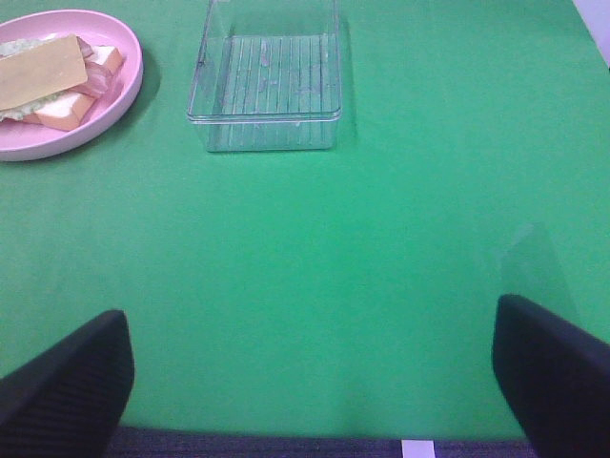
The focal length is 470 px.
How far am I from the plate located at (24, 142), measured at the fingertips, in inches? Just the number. 16.8
